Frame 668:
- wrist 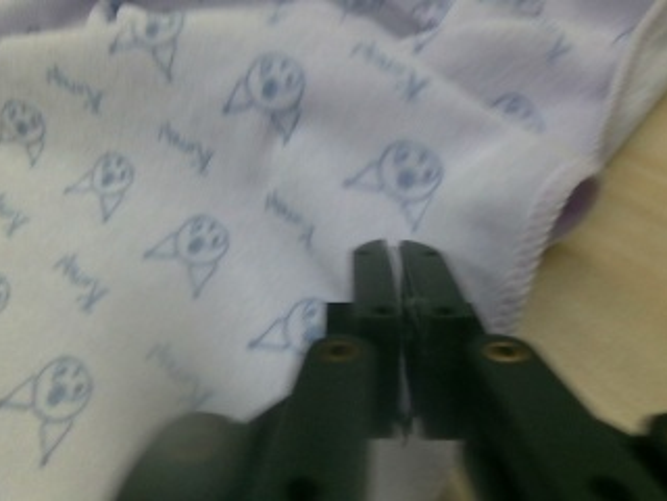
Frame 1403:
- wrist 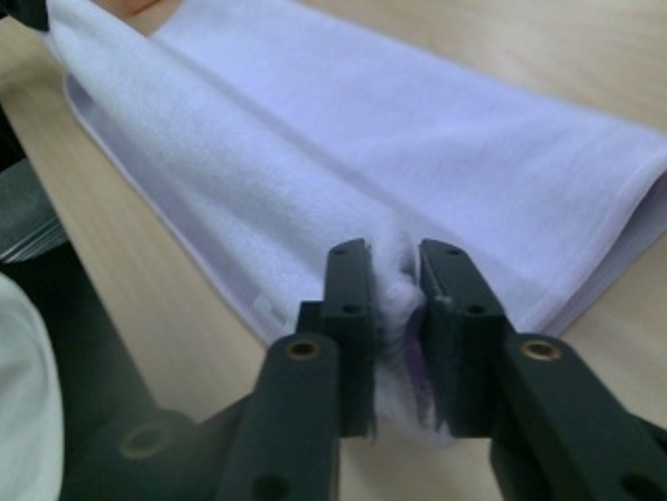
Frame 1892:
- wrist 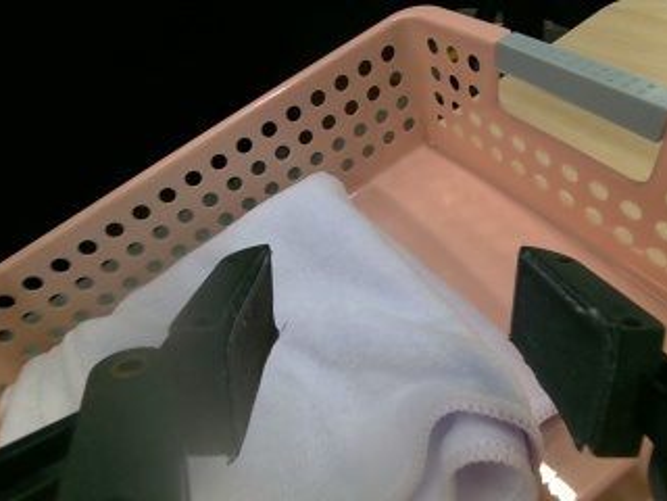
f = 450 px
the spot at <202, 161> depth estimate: 9 inches.
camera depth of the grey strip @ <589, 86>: 6 inches.
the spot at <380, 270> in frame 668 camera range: 4 inches.
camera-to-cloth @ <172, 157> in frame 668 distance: 7 inches.
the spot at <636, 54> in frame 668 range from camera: 5 inches.
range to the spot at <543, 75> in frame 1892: 7 inches.
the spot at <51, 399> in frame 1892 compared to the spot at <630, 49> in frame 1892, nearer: The spot at <51, 399> in frame 1892.
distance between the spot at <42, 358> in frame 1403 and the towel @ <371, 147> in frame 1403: 9 inches.
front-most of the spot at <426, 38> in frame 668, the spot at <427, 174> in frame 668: The spot at <427, 174> in frame 668.
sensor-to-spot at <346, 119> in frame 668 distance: 6 inches.
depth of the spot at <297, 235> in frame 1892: 8 inches.
